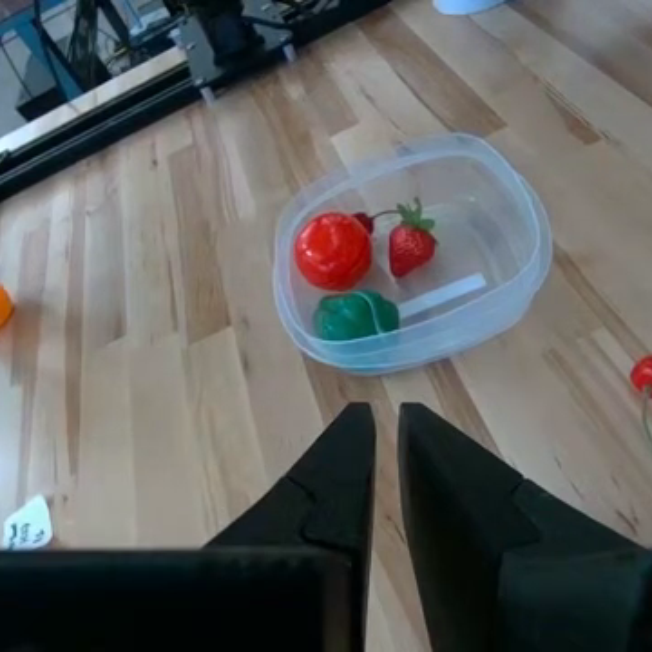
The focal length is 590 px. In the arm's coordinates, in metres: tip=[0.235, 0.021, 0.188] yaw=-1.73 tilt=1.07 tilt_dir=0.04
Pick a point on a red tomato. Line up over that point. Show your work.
Red tomato: pixel (334, 245)
Going straight down, the gripper lands at: (524, 649)
Error right in the image ≈ -0.072 m
Error up in the image ≈ 0.243 m
Image right, in the arm's axes = (cos(yaw), sin(yaw)) = (cos(-1.73), sin(-1.73)) = (-0.159, -0.987)
Image up, in the arm's axes = (-sin(yaw), cos(yaw)) = (0.987, -0.159)
Move = error right * image right + error up * image up = -0.072 * (-0.159, -0.987) + 0.243 * (0.987, -0.159) = (0.251, 0.032) m
Goal = tip + move = (0.235, 0.021) + (0.251, 0.032) = (0.486, 0.053) m
Distance to move = sqrt(0.251^2 + 0.032^2) = 0.253 m
Lined up before the move (within 0.02 m)? 0.253 >= 0.02, so no
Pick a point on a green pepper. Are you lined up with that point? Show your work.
Green pepper: pixel (355, 316)
Going straight down, the gripper lands at: (524, 649)
Error right in the image ≈ -0.060 m
Error up in the image ≈ 0.179 m
Image right, in the arm's axes = (cos(yaw), sin(yaw)) = (cos(-1.73), sin(-1.73)) = (-0.159, -0.987)
Image up, in the arm's axes = (-sin(yaw), cos(yaw)) = (0.987, -0.159)
Move = error right * image right + error up * image up = -0.060 * (-0.159, -0.987) + 0.179 * (0.987, -0.159) = (0.186, 0.031) m
Goal = tip + move = (0.235, 0.021) + (0.186, 0.031) = (0.421, 0.052) m
Distance to move = sqrt(0.186^2 + 0.031^2) = 0.189 m
Lined up (within 0.02 m)? 0.189 >= 0.02, so no
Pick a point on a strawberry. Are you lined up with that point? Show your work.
Strawberry: pixel (412, 238)
Going straight down, the gripper lands at: (524, 649)
Error right in the image ≈ -0.022 m
Error up in the image ≈ 0.245 m
Image right, in the arm's axes = (cos(yaw), sin(yaw)) = (cos(-1.73), sin(-1.73)) = (-0.159, -0.987)
Image up, in the arm's axes = (-sin(yaw), cos(yaw)) = (0.987, -0.159)
Move = error right * image right + error up * image up = -0.022 * (-0.159, -0.987) + 0.245 * (0.987, -0.159) = (0.245, -0.017) m
Goal = tip + move = (0.235, 0.021) + (0.245, -0.017) = (0.480, 0.004) m
Distance to move = sqrt(0.245^2 + (-0.017)^2) = 0.246 m
Lined up (within 0.02 m)? 0.246 >= 0.02, so no
